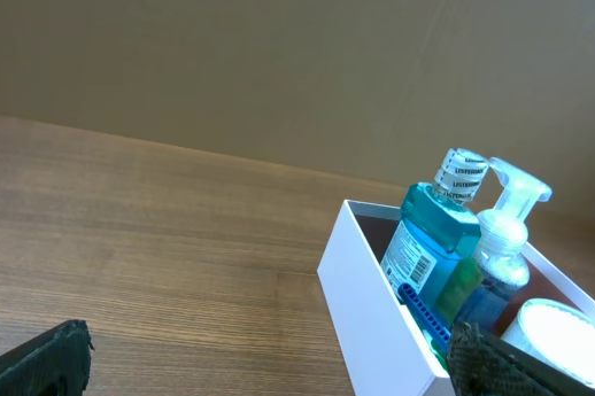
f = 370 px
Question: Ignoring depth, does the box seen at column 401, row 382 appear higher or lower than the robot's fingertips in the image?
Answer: lower

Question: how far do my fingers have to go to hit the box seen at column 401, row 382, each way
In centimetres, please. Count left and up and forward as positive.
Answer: -8.1, -12.4, 8.6

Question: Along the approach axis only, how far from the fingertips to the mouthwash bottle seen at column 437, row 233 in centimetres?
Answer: 19.0

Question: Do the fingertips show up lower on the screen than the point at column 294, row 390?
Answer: no

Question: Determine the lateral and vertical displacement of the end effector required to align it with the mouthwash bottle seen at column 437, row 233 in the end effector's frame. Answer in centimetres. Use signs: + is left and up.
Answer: -13.5, -7.9

